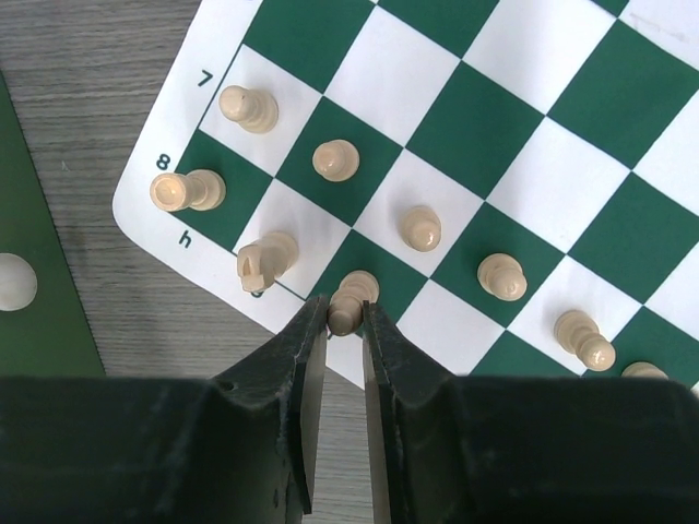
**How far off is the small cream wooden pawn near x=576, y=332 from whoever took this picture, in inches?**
6.2

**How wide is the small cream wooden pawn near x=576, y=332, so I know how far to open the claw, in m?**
0.013

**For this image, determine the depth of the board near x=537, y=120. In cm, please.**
15.4

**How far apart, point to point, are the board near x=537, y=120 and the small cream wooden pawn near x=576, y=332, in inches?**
3.1

